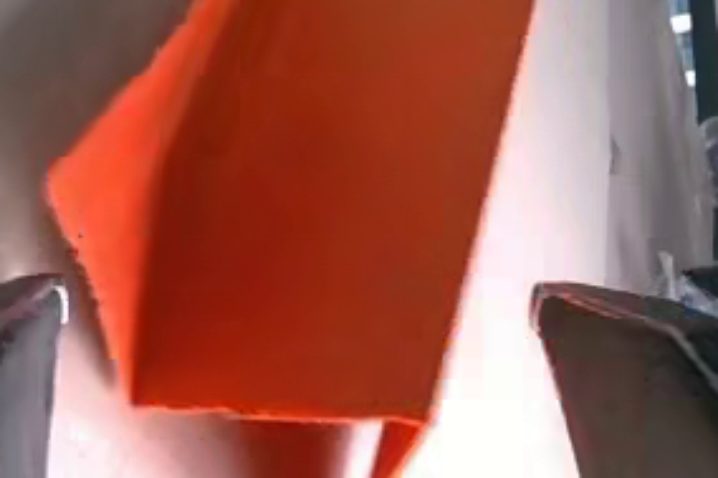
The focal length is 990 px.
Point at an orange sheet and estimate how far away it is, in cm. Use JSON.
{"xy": [271, 198], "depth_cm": 13.9}
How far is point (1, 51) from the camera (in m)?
0.110
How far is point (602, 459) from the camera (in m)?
0.094
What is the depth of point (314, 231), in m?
0.132
